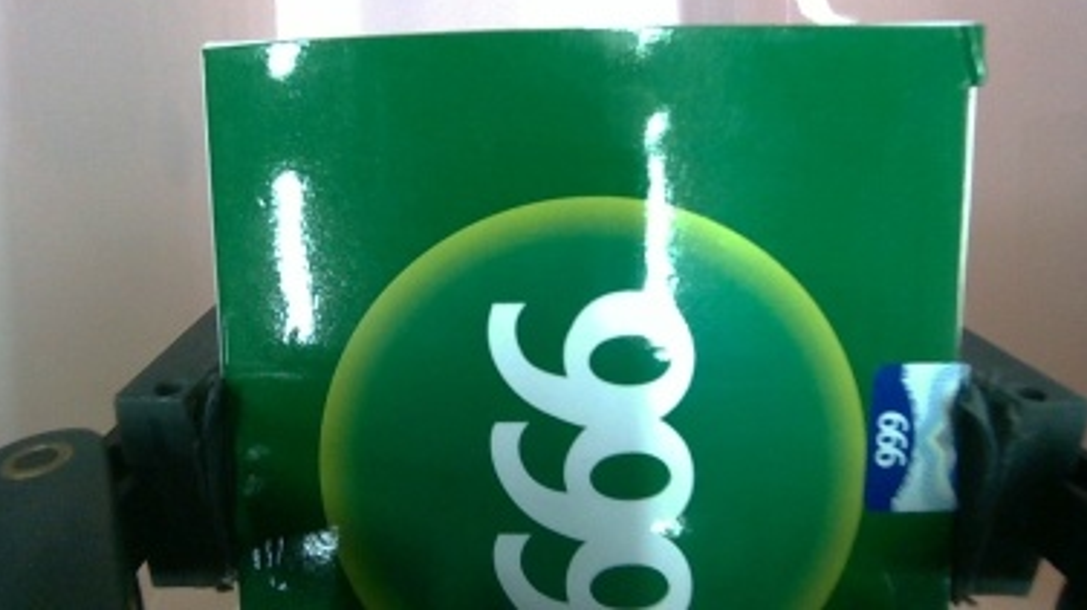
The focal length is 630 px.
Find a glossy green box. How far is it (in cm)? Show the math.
Position in the image: (591, 241)
Edges: (221, 316), (958, 316)
Size in pixels = 958 - 221 = 737 px
Real size ≈ 8.1 cm
Depth = focal length × real size / size in pixels = 630 × 8.1 / 737 = 6.9 cm
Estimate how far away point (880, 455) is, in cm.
6.9
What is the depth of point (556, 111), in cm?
6.5
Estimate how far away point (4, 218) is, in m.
0.193
